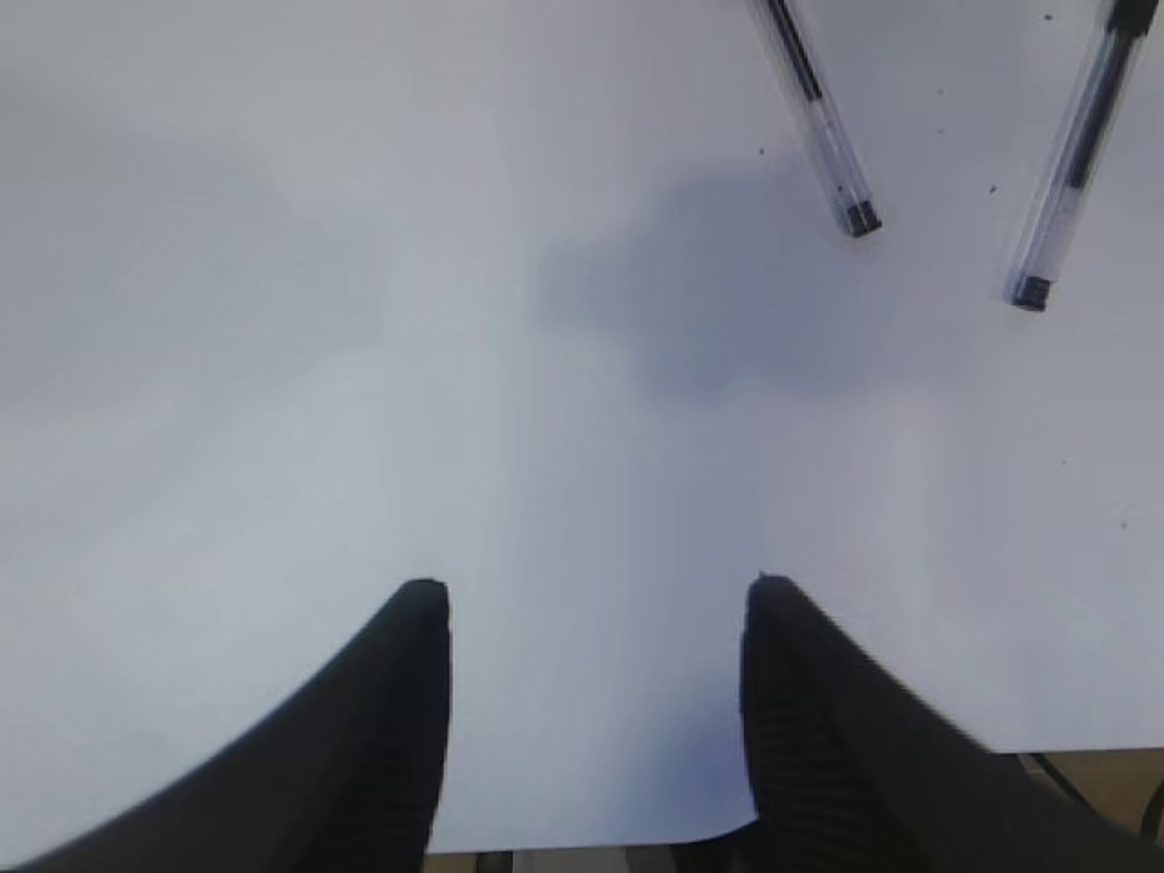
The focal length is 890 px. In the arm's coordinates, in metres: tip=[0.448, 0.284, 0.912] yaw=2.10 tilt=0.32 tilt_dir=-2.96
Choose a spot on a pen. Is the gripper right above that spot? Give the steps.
Pen: pixel (1037, 264)
Going straight down, the gripper lands at: (537, 486)
Offset right in the image: about 0.147 m
Offset up in the image: about 0.066 m
Image right, in the arm's axes = (cos(yaw), sin(yaw)) = (cos(2.10), sin(2.10)) = (-0.505, 0.863)
Image up, in the arm's axes = (-sin(yaw), cos(yaw)) = (-0.863, -0.505)
Move = offset right * image right + offset up * image up = 0.147 * (-0.505, 0.863) + 0.066 * (-0.863, -0.505) = (-0.131, 0.094) m
Target = tip + move = (0.448, 0.284) + (-0.131, 0.094) = (0.317, 0.378) m
Distance to move = sqrt((-0.131)^2 + 0.094^2) = 0.161 m
Lined up (within 0.02 m)? 0.161 >= 0.02, so no
